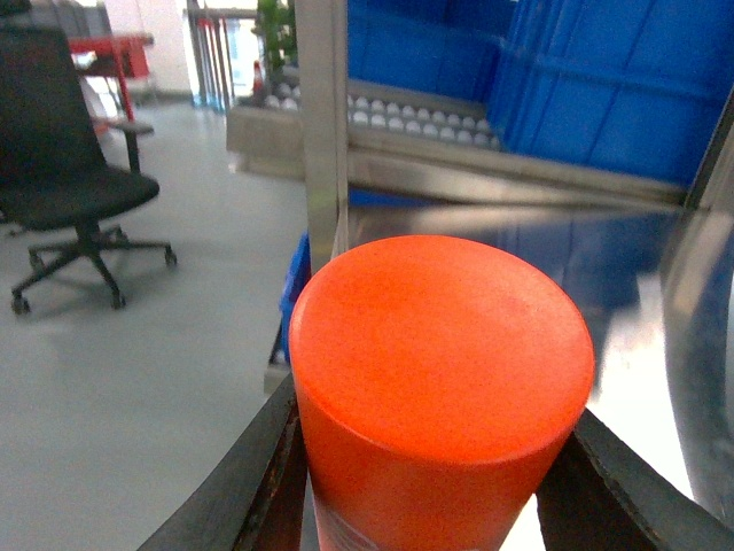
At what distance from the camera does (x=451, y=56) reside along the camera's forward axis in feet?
3.679

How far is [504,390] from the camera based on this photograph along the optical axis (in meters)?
0.062

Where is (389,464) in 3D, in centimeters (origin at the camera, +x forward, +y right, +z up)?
(6.0, 0.2, -2.4)

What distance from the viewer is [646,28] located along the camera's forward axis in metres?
0.677

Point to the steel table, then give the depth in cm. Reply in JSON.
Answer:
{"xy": [641, 380], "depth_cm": 39.3}

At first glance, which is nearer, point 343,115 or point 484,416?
point 484,416

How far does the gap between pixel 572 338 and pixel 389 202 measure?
0.706 m

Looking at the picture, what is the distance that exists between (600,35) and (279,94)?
641 millimetres

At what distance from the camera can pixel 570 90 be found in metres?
0.728

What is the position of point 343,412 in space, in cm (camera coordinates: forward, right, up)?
(6.1, -0.5, -1.7)

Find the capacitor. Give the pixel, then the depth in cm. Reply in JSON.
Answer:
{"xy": [443, 333], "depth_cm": 6.7}

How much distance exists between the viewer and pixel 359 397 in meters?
0.061

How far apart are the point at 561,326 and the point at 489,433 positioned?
0.85 inches

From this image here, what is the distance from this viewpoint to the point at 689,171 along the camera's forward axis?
30.28 inches

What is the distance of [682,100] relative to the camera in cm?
72.4

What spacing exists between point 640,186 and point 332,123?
1.699 feet

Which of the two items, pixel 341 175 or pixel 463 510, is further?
pixel 341 175

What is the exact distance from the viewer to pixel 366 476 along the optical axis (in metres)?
0.065
